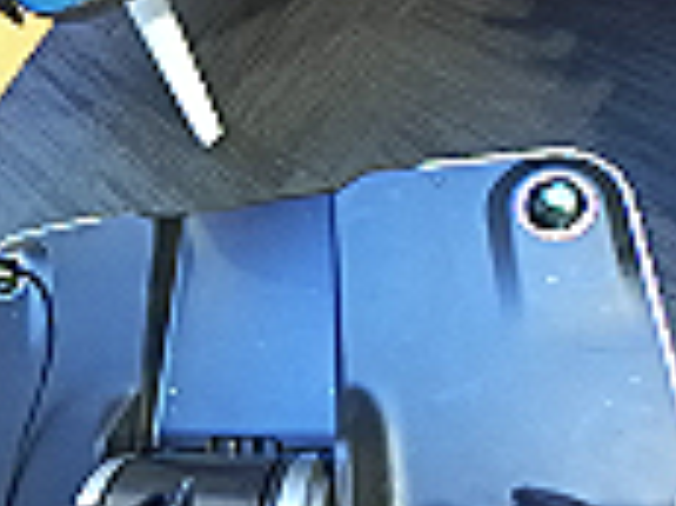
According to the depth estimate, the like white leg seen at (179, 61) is 27 inches from the camera.
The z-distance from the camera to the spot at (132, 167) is 34 inches.
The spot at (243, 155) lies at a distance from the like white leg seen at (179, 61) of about 7 inches.
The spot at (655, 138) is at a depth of 28 inches.
